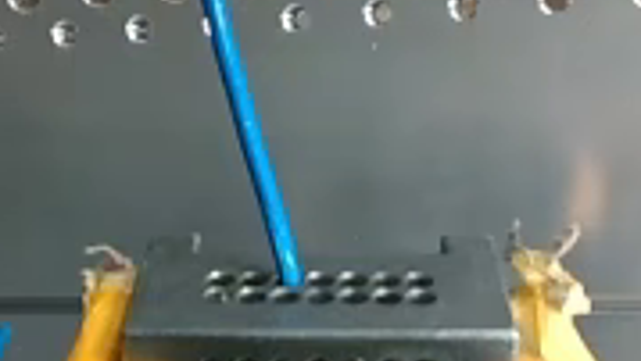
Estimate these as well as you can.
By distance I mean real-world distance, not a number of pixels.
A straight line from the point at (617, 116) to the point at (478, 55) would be 34 mm long.
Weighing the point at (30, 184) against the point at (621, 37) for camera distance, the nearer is the point at (621, 37).
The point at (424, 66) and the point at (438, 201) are 32 mm apart.
